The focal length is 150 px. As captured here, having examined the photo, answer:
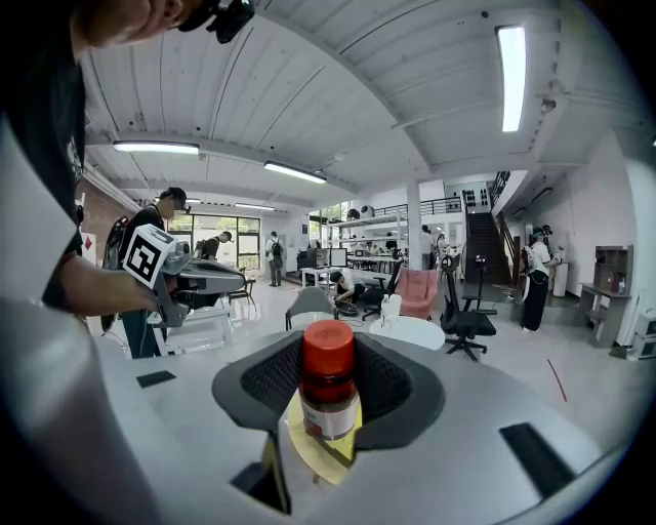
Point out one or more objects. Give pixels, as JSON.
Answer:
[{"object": "small bottle", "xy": [329, 395]}]

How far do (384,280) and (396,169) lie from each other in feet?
7.62

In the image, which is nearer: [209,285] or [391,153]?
[209,285]

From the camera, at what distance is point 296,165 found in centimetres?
275.0

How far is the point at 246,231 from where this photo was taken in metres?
5.07

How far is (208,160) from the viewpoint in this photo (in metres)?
2.20

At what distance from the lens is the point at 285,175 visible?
3.22 meters

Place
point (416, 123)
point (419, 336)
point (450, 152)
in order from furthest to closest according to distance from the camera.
point (450, 152), point (416, 123), point (419, 336)

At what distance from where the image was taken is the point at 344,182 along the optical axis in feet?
11.94

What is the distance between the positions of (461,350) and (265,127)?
12.582ft

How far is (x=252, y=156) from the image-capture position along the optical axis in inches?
85.66

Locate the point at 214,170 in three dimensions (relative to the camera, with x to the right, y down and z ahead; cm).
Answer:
(-243.9, -184.2, 261.4)

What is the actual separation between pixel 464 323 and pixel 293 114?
120.06 inches

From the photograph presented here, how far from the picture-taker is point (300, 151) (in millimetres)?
2355

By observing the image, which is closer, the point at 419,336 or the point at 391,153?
the point at 419,336

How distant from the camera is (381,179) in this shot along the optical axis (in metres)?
3.38

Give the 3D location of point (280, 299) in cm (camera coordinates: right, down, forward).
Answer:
(-122.6, 108.8, 373.5)

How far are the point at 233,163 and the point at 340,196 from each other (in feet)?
9.56
